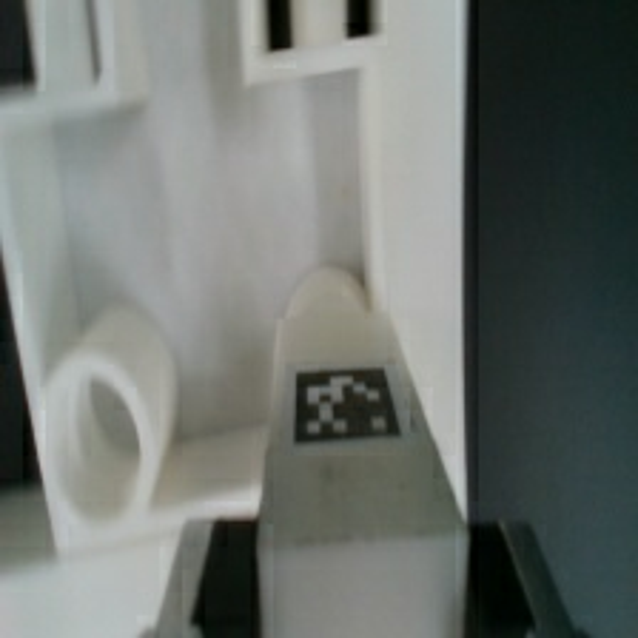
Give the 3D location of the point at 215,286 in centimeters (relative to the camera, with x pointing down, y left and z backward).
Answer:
(-0.5, 3.7, -15.2)

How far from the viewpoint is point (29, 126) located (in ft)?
0.430

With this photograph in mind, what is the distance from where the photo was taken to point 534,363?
0.528ft

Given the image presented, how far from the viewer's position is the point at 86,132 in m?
0.142

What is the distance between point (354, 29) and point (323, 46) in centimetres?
2.5

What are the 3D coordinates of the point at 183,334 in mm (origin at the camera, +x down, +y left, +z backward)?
(4, 48, -154)

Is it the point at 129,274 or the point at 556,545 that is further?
the point at 556,545

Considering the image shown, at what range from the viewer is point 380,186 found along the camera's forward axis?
121mm

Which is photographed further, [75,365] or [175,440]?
[175,440]

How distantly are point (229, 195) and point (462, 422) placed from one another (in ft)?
0.273

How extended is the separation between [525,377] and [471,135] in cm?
5.4

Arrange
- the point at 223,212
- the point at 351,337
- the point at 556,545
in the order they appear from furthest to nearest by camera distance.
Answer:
the point at 556,545
the point at 223,212
the point at 351,337

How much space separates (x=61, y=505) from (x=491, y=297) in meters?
0.143

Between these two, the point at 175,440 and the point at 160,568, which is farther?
the point at 175,440

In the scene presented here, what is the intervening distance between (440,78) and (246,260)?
70 mm

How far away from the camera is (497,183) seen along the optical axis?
0.150m

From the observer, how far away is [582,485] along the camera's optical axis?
0.170 meters

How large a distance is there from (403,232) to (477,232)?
0.138 feet

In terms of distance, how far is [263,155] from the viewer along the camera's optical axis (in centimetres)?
14.5

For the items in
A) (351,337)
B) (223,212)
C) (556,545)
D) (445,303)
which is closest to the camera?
(351,337)

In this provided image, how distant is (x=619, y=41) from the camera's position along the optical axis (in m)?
0.144

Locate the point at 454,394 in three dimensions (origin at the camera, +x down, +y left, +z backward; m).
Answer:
(0.013, -0.038, -0.131)

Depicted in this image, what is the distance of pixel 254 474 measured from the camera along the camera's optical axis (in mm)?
145
